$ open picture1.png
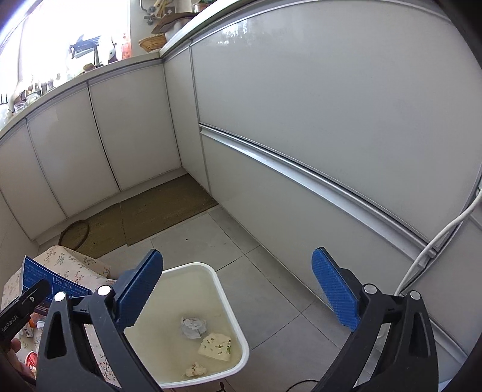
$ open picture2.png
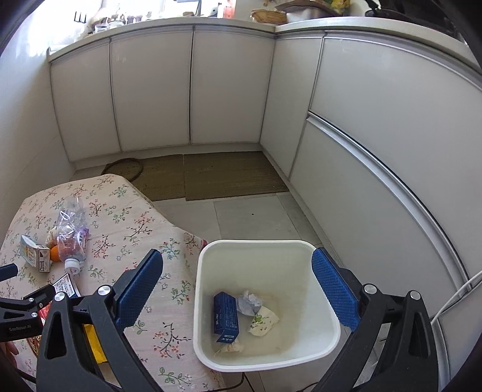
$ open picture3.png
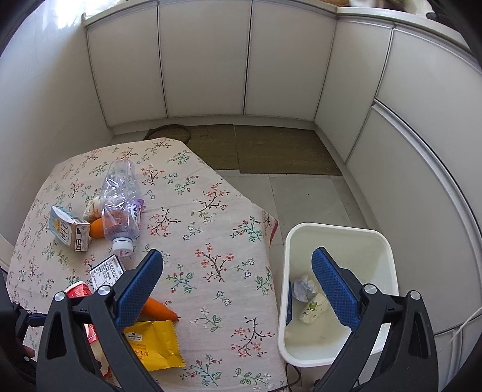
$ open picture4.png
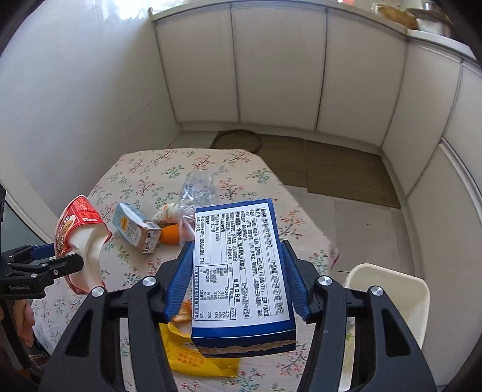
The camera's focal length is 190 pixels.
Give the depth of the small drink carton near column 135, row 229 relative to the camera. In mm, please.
284 millimetres
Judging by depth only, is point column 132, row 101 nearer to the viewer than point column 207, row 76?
yep
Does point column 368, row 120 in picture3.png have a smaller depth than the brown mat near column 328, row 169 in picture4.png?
yep
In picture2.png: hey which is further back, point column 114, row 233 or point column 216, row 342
point column 216, row 342
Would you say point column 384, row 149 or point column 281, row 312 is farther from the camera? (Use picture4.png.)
point column 384, row 149
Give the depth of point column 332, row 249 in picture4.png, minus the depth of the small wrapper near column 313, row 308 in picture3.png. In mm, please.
-64 millimetres
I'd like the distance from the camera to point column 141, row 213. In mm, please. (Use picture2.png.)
355 millimetres
